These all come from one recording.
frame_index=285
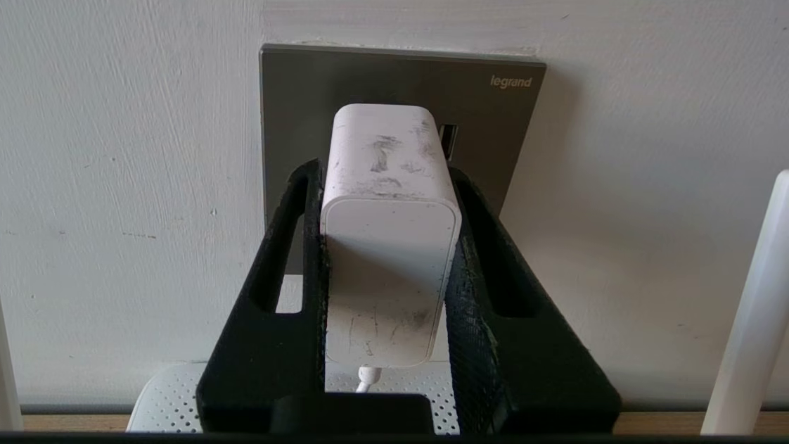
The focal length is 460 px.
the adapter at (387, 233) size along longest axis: 7 cm.
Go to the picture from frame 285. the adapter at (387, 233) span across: 3 cm.
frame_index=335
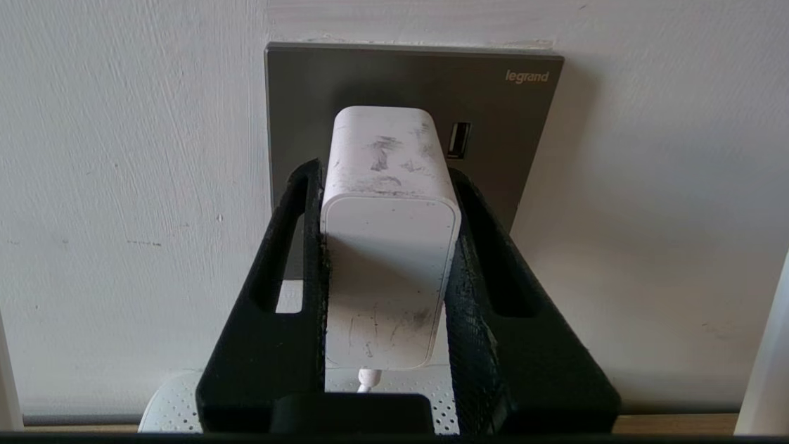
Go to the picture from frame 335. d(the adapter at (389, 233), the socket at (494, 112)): 7 cm.
